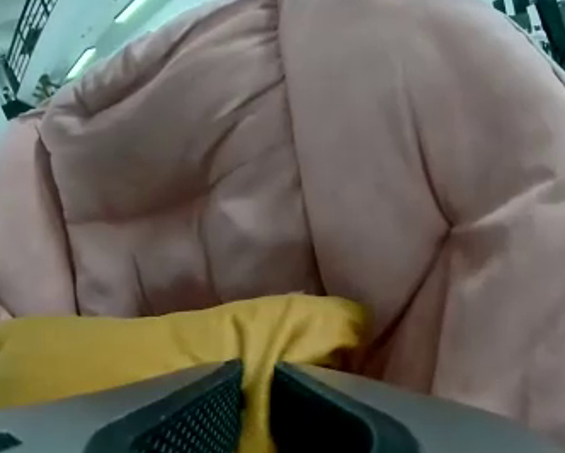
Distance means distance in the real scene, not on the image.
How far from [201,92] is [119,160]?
12.1 cm

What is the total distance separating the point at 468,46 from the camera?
0.092 m

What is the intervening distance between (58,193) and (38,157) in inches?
2.62

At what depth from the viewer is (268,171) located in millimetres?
238

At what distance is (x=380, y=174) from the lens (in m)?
0.140

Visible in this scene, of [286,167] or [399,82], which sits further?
[286,167]

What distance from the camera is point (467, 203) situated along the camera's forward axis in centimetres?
10.3

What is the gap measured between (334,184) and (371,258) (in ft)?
0.183

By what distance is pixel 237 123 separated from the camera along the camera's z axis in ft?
0.776

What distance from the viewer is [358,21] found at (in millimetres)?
143

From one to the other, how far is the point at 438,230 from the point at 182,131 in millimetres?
233

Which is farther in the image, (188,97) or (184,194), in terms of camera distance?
(184,194)

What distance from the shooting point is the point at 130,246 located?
0.279 m

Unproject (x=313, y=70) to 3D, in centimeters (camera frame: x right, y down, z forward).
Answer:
(2.6, -12.1, 18.3)

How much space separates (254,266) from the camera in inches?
9.08

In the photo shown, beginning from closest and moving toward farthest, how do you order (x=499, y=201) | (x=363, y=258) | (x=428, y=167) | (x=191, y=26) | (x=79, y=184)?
(x=499, y=201) < (x=428, y=167) < (x=363, y=258) < (x=191, y=26) < (x=79, y=184)

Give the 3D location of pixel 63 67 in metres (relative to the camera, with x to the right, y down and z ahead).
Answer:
(-3.993, -3.041, 3.398)

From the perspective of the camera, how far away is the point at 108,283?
0.273 m

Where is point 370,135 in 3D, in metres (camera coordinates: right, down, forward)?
(0.051, -0.053, 0.142)

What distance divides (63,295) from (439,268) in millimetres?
417

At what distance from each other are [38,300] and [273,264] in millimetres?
323

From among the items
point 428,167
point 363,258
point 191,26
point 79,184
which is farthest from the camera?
point 79,184

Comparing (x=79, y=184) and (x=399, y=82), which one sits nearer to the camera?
(x=399, y=82)
